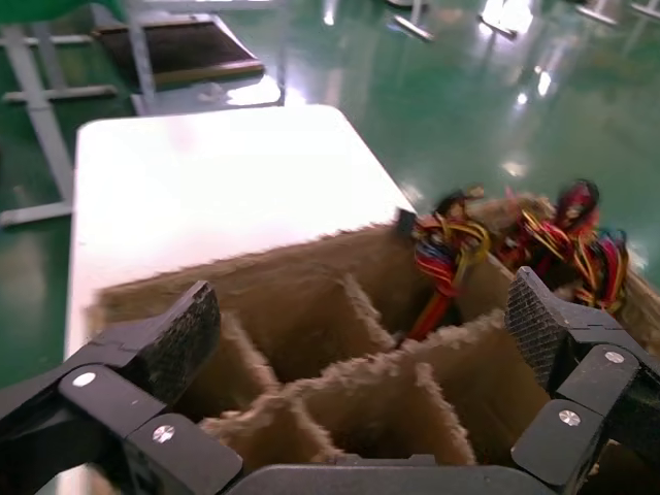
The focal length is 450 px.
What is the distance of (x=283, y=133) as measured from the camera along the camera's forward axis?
1.045 m

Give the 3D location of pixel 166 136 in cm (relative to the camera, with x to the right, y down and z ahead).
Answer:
(-36.0, -24.4, 99.3)

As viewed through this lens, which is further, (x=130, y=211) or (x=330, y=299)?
(x=130, y=211)

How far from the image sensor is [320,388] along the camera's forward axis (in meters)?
0.293

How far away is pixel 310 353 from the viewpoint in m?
0.431

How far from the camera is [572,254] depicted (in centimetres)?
36.4

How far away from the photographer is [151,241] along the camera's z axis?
75.4cm

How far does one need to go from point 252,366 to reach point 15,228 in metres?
1.668

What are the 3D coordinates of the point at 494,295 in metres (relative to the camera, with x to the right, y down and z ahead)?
(0.143, 0.042, 0.391)

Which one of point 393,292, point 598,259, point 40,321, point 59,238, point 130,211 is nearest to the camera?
point 598,259

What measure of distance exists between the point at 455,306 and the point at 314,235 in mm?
398

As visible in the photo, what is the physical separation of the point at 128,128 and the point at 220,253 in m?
0.462

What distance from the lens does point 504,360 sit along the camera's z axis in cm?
37.0

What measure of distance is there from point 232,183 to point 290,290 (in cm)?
56.8

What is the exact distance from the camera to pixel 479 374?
390mm

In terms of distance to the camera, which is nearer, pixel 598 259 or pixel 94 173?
pixel 598 259

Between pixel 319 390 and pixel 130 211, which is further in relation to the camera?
pixel 130 211

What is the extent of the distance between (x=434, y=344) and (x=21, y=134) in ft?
7.659

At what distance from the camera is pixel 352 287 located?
387 mm

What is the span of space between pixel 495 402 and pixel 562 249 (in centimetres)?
14.6

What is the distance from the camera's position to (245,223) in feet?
2.644

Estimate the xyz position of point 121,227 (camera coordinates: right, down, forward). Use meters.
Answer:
(-0.359, -0.034, 0.772)

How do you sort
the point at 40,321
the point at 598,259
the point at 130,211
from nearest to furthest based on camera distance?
1. the point at 598,259
2. the point at 130,211
3. the point at 40,321
